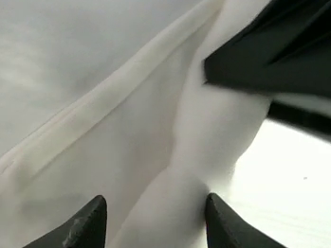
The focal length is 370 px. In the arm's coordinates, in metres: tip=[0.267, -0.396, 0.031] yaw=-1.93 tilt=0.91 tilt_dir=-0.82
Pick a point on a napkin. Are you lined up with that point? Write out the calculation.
Napkin: at (133, 144)
Where the gripper would land if lowered straight down: (129, 192)
Error right in the picture ≈ 0.001 m
Error up in the picture ≈ 0.022 m
Picture right, in the arm's axes = (cos(yaw), sin(yaw)) = (cos(-1.93), sin(-1.93)) = (-0.352, -0.936)
Picture up, in the arm's axes = (-sin(yaw), cos(yaw)) = (0.936, -0.352)
Move = error right * picture right + error up * picture up = 0.001 * (-0.352, -0.936) + 0.022 * (0.936, -0.352) = (0.020, -0.009) m
New position = tip + move = (0.267, -0.396) + (0.020, -0.009) = (0.287, -0.405) m
Length of the move = sqrt(0.020^2 + (-0.009)^2) = 0.022 m
Lined up (within 0.02 m)? 0.022 >= 0.02, so no
